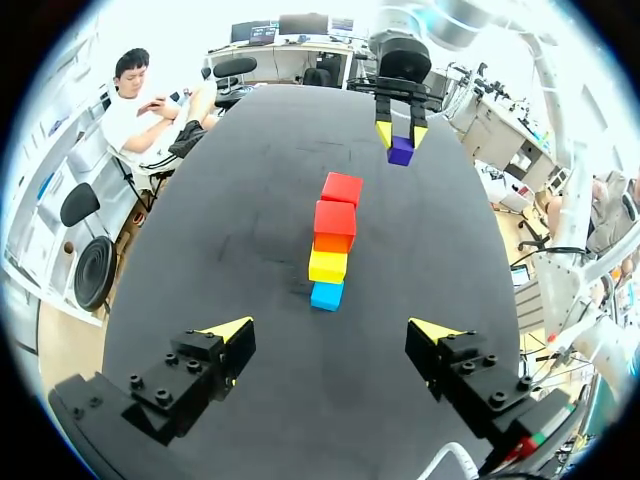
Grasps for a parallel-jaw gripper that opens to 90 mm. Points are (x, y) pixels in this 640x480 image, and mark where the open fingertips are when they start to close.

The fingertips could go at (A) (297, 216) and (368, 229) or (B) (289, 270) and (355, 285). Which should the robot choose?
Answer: A

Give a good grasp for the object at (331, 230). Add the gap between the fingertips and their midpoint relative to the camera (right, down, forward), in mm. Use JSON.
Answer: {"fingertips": [[302, 224], [361, 236]], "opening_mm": 55, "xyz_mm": [2, -13, 188]}

